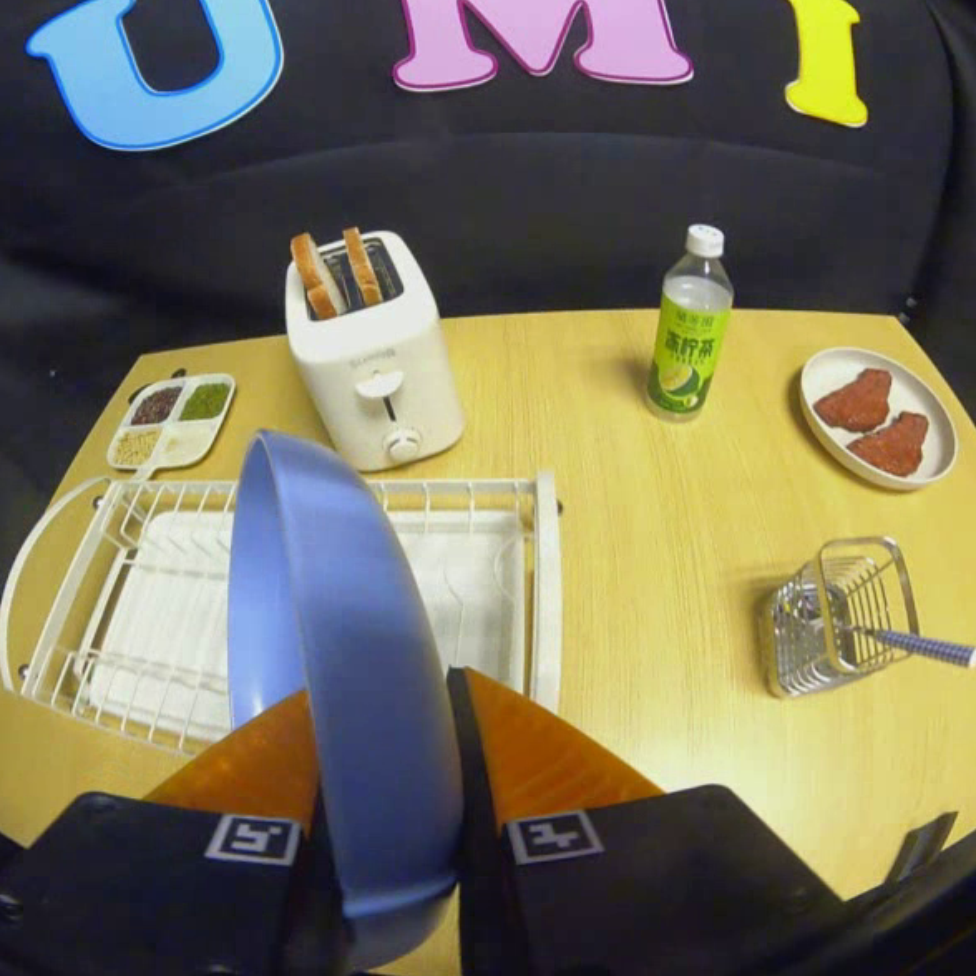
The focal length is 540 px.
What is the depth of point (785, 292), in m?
0.62
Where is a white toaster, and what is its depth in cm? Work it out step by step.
Location: (374, 356)
Endpoints: (297, 366), (442, 330)
Apparent span = sqrt((442 - 297)^2 + (366 - 330)^2) = 149 px
Physical span: about 11.4 cm
Distance from the camera = focal length * physical span / apparent span = 540 * 11.4 / 149 = 41.3 cm
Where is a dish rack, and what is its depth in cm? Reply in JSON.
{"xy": [112, 605], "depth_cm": 44.4}
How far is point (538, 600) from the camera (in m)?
0.26
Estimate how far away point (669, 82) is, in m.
0.40
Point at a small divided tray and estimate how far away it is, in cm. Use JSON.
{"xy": [175, 424], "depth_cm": 58.0}
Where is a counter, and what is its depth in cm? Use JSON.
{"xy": [659, 538], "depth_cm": 40.3}
